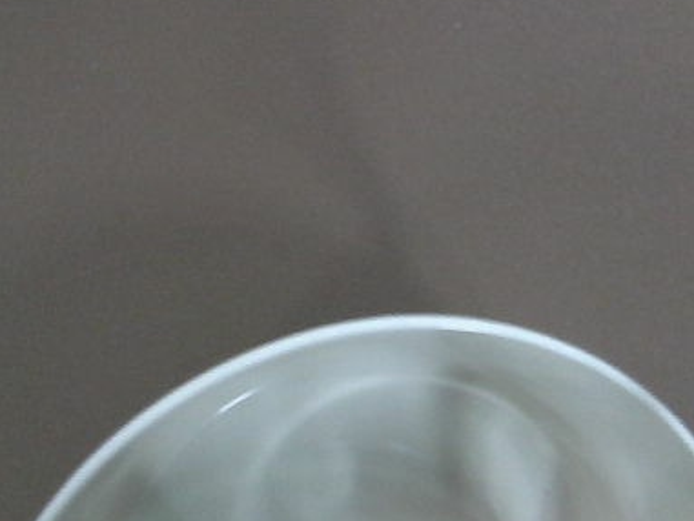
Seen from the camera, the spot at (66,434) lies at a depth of 17.5 cm.
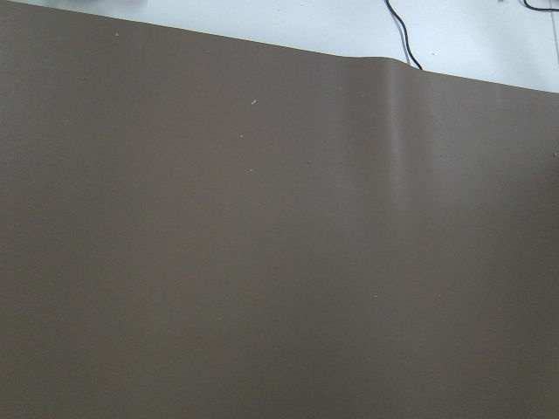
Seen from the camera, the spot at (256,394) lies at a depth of 36.8 cm.
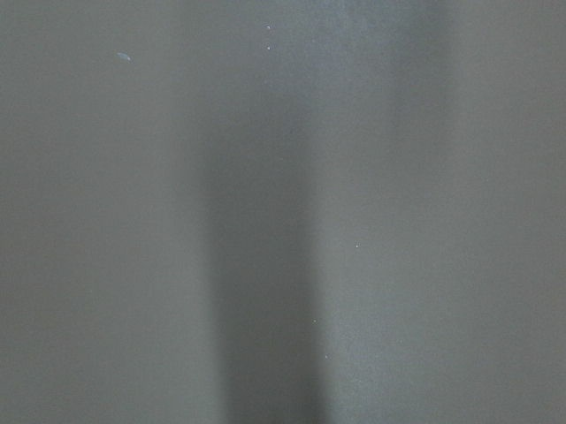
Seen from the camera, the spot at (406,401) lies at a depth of 35.1 cm.
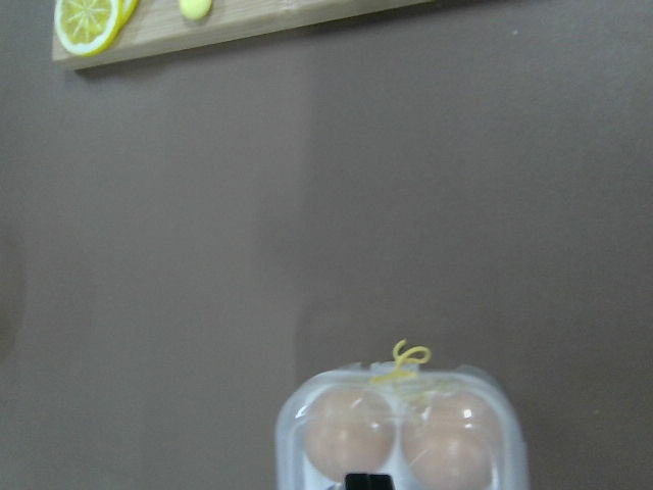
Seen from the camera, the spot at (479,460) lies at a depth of 19.3 cm.
